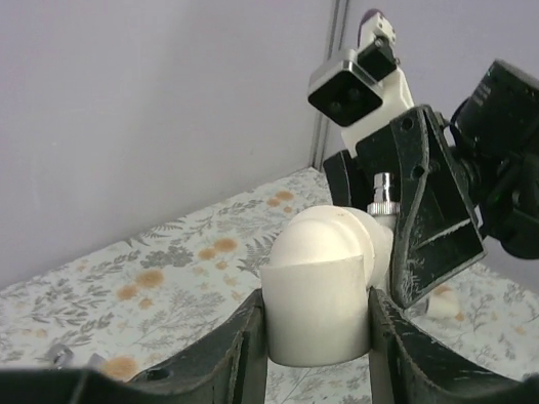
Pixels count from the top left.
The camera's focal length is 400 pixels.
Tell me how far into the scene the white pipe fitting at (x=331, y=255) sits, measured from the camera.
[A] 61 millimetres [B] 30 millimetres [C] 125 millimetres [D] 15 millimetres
[C]
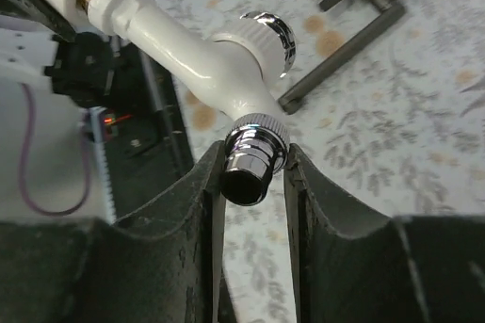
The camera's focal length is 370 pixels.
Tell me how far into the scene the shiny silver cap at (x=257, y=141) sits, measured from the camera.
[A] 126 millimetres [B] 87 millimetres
[A]
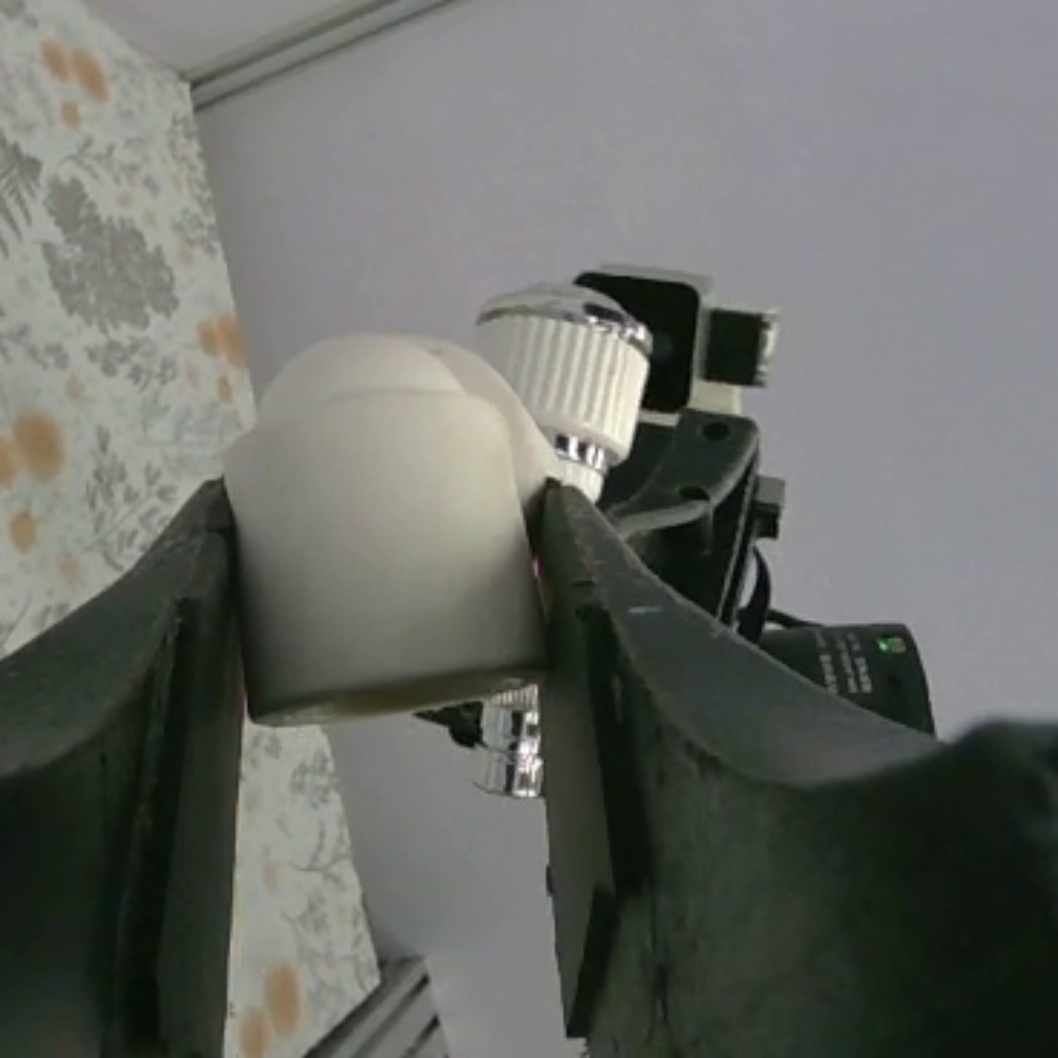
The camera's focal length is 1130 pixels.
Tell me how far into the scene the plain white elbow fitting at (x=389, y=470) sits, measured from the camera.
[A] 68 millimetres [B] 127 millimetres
[B]
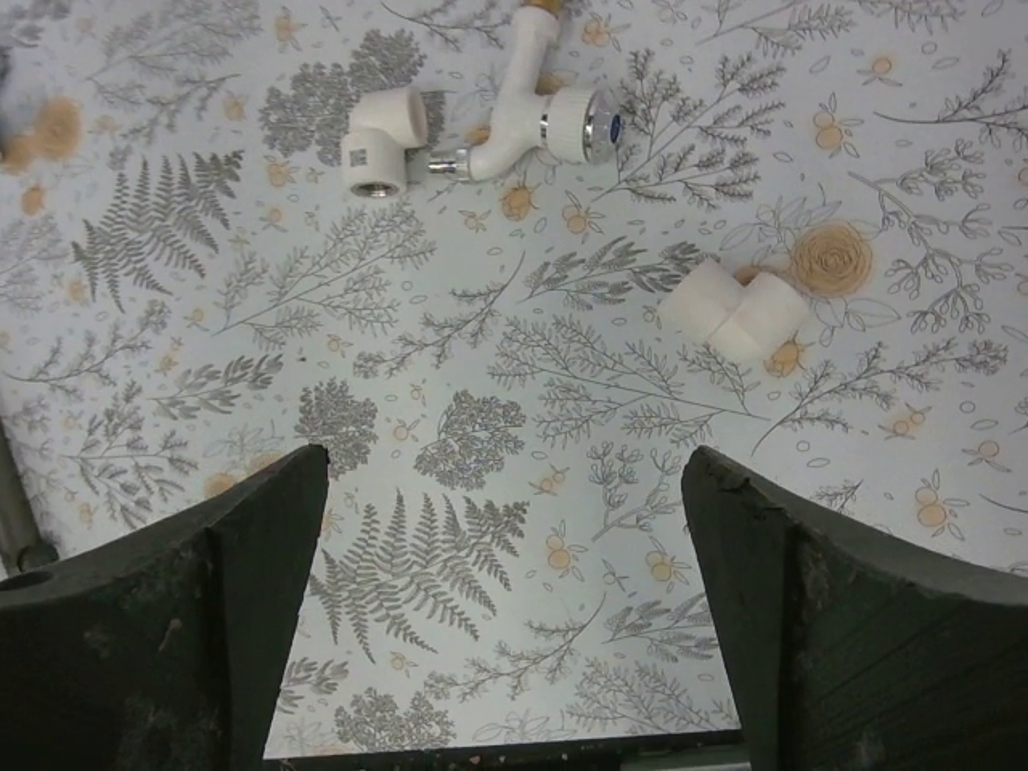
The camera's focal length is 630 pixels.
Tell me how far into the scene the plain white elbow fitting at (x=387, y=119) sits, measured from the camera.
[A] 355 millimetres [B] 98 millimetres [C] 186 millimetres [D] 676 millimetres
[A]
